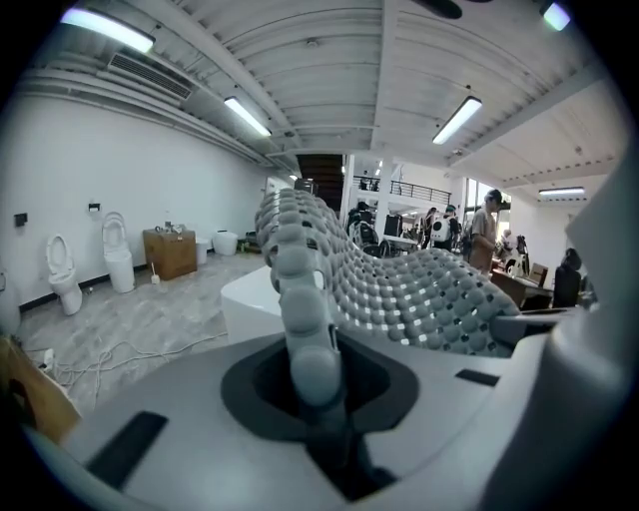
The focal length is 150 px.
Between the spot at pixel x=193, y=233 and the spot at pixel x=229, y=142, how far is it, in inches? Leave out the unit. 77.5
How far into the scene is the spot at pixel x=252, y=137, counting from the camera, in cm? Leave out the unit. 261.0
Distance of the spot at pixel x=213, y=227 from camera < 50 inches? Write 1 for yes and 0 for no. 0
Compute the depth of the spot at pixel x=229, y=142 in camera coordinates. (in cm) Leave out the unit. 230.4
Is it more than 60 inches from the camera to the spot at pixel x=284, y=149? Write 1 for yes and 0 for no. 1
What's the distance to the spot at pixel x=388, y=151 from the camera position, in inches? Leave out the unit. 107.0
